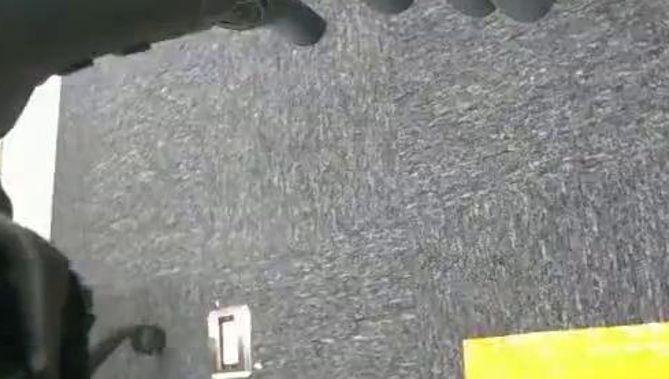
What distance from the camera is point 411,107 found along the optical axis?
0.749 meters

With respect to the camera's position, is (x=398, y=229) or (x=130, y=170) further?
(x=130, y=170)

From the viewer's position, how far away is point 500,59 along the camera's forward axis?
0.658m

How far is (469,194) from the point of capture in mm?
669

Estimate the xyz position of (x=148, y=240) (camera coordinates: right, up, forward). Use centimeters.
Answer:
(-36.0, -10.1, 121.0)

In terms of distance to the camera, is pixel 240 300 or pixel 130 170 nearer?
pixel 240 300

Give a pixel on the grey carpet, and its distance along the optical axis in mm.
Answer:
[649, 160], 524 mm

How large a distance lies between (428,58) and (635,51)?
0.850 feet

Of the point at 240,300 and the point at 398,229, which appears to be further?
the point at 240,300

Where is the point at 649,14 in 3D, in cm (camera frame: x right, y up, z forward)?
(30.5, 17.1, 53.9)

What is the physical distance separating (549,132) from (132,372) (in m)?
0.964

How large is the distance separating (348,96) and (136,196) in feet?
2.009

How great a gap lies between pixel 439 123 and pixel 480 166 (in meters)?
0.082

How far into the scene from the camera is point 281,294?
902 millimetres

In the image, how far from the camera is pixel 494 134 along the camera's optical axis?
2.145 ft

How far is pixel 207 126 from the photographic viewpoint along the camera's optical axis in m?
1.095

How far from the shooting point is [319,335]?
833 mm

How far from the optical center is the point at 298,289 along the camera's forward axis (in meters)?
0.872
